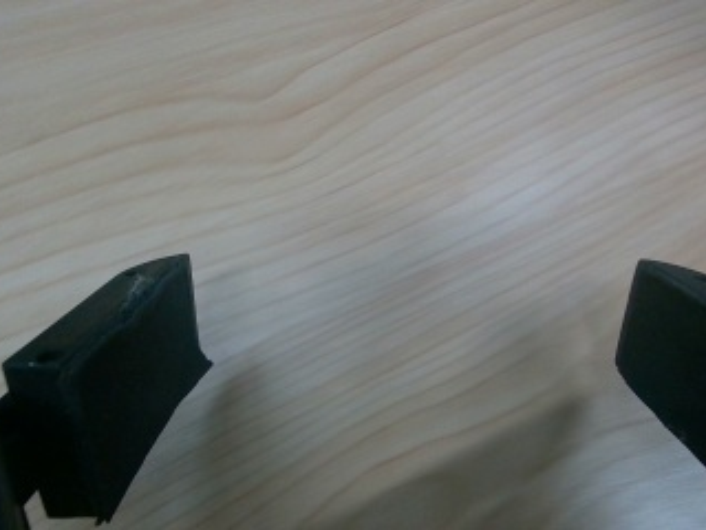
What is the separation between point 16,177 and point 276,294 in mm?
83

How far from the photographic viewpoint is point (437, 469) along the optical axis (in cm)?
9.9

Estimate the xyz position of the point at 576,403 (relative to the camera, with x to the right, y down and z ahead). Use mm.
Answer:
(49, 30, 104)

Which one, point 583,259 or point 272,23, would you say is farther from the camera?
point 272,23

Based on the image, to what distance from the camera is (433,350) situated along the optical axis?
110 mm

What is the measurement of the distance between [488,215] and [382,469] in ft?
0.226

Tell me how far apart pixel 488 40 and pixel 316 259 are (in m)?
0.098

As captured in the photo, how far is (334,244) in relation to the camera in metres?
0.124

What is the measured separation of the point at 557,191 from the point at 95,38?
0.508 ft

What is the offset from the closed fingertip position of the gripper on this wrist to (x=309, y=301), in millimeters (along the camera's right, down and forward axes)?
(-23, 2, 4)

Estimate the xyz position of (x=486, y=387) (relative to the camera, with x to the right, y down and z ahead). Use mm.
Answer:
(30, 27, 106)

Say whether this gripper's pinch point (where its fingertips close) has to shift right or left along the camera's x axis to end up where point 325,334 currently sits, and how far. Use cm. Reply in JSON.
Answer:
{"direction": "left", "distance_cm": 1.9}

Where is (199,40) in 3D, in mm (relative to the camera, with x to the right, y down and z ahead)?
(-51, -74, 159)

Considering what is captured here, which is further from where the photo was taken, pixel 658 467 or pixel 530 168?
pixel 530 168

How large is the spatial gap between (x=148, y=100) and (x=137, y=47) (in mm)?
25

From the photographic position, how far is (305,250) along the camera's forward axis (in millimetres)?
123

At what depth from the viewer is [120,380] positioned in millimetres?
69

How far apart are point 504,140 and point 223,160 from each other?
3.18 inches

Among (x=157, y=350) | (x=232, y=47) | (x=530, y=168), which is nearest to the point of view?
(x=157, y=350)

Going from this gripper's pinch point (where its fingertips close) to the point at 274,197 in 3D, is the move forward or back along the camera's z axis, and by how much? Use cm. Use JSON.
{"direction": "forward", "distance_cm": 1.8}

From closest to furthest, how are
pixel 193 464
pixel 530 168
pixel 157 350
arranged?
pixel 157 350, pixel 193 464, pixel 530 168

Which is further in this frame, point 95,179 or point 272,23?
point 272,23

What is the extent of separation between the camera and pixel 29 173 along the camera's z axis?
0.134m

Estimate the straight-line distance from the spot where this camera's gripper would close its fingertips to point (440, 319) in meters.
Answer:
0.010

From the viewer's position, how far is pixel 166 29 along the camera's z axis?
161 millimetres

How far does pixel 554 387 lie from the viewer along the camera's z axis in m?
0.105

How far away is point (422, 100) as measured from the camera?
5.74 inches
